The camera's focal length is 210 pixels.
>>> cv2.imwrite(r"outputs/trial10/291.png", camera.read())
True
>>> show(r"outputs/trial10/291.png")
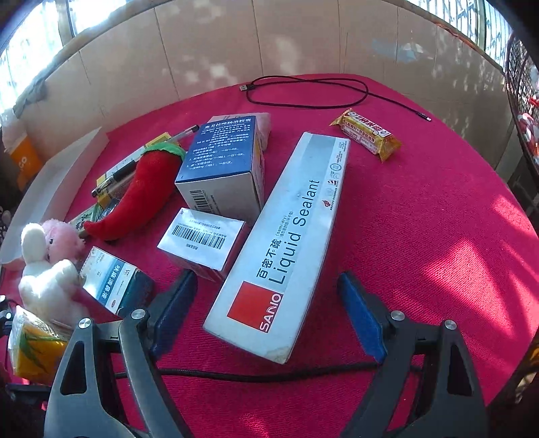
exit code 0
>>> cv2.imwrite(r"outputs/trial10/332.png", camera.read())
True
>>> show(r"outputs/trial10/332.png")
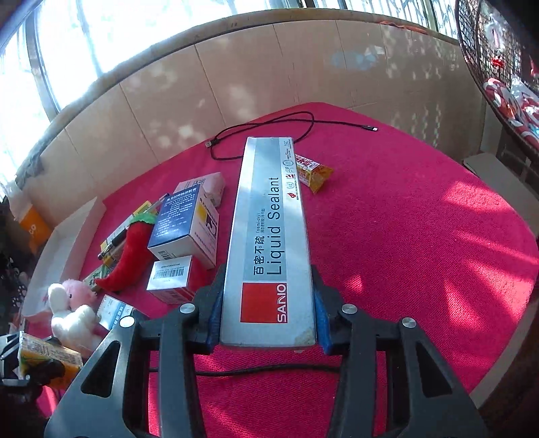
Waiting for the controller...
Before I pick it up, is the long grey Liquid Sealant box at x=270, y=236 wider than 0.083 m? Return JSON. {"value": false}
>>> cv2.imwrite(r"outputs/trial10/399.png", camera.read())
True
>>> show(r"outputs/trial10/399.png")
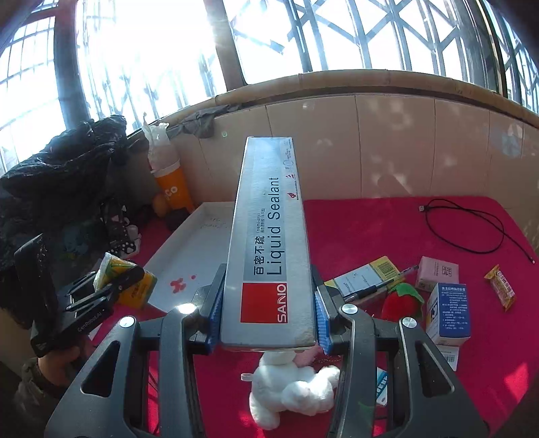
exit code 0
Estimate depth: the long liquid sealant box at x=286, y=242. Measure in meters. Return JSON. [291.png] {"value_m": 0.107}
